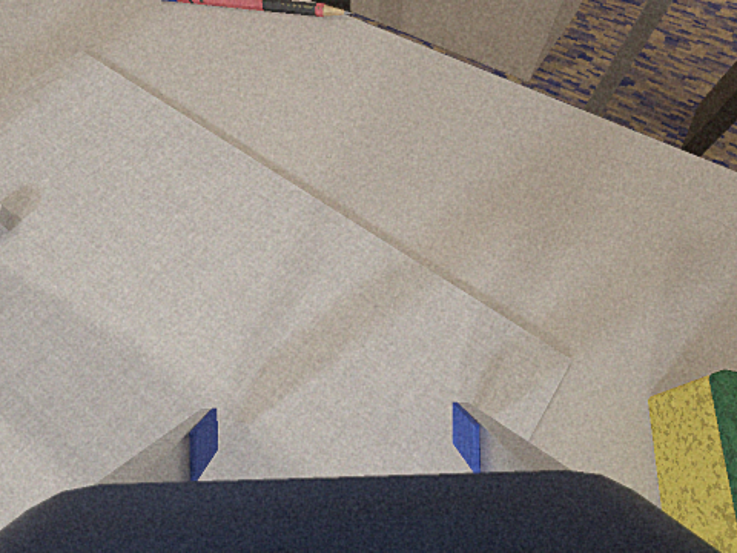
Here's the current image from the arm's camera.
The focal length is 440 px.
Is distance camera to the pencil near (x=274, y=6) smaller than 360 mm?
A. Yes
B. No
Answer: A
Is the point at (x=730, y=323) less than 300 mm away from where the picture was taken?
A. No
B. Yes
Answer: B
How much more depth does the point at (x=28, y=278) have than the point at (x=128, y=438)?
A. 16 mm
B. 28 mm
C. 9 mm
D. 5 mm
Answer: B
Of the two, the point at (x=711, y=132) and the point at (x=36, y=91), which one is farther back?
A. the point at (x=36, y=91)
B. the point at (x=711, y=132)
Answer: B
